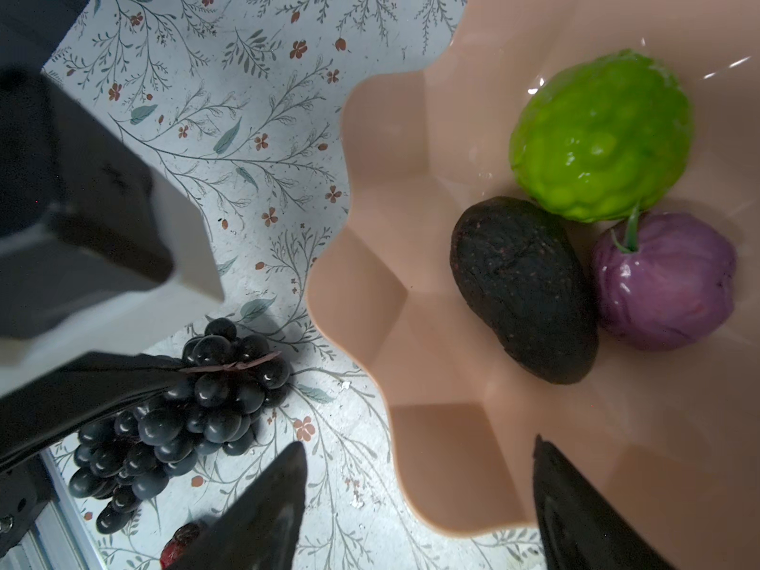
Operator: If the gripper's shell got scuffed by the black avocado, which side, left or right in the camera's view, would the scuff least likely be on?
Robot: Left.
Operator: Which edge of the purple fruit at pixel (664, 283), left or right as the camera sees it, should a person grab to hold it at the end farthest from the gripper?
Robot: Right.
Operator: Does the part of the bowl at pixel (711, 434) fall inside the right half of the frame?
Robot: Yes.
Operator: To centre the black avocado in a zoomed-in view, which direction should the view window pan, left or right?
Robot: Right.
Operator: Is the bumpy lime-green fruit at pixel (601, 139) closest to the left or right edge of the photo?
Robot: Right.
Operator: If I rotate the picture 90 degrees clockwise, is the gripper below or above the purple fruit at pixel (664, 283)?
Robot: Above.
